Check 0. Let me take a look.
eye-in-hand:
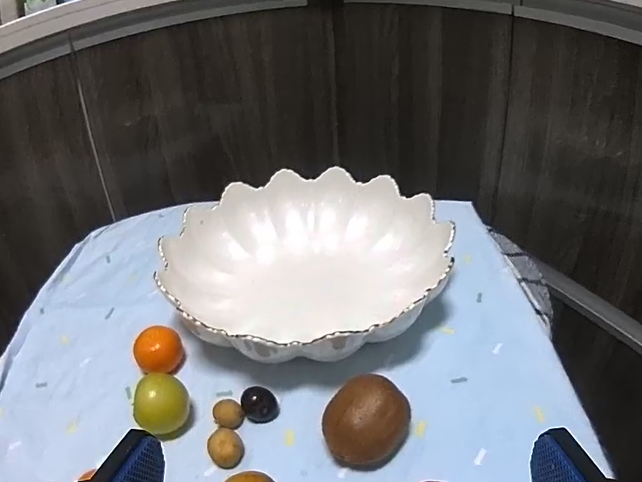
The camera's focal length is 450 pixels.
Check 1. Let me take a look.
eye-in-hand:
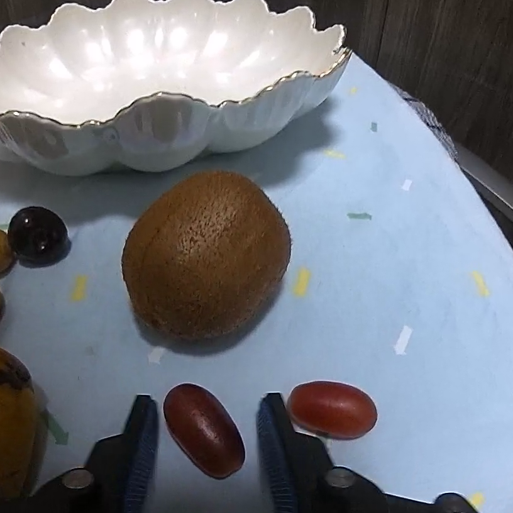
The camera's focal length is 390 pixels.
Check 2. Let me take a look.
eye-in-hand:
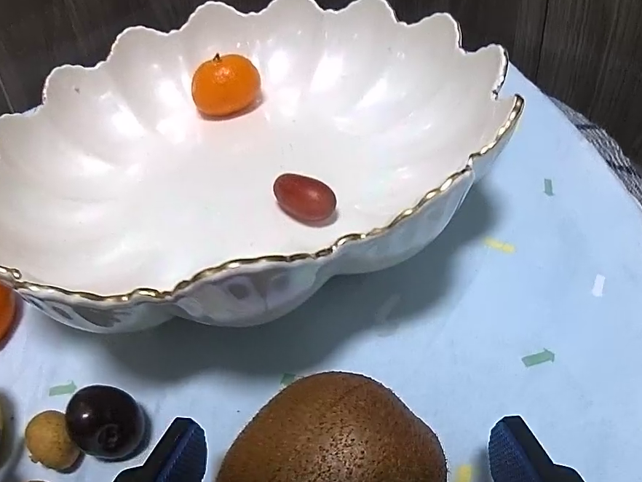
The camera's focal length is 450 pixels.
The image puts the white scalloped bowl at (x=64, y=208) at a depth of 21.0 cm.
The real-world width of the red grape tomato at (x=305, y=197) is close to 2.0 cm.
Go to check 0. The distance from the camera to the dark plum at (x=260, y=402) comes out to 32.2 cm.
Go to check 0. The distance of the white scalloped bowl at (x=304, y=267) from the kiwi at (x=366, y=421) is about 23.4 cm.
